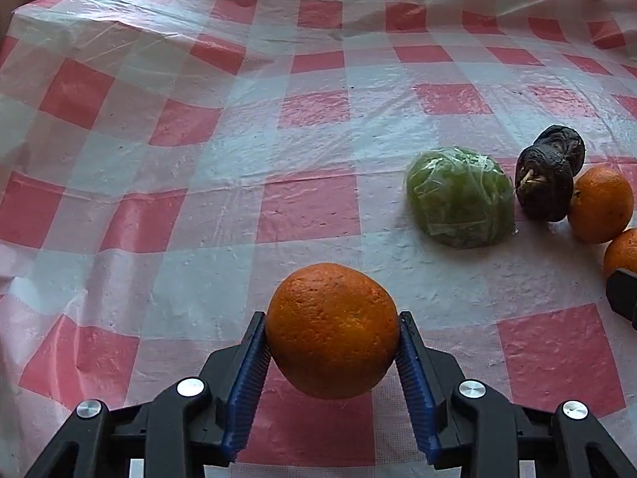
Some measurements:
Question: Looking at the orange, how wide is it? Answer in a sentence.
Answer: The orange is roughly 4.0 cm across.

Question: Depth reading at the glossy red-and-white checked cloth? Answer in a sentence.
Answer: In camera coordinates, the glossy red-and-white checked cloth has a depth of 25.0 cm.

